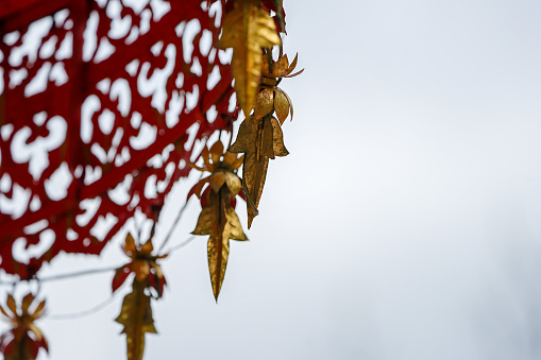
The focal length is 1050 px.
Who is nearer to the camera, the thin hanging wire at (176,221) or the gold floral ornament at (265,130)? Answer in a sentence.

Of the thin hanging wire at (176,221) and the gold floral ornament at (265,130), nearest the camera position is the thin hanging wire.

How long is the gold floral ornament at (265,130)? Answer in a sentence.

Measured along its longest side, the gold floral ornament at (265,130) is about 15.3 centimeters.

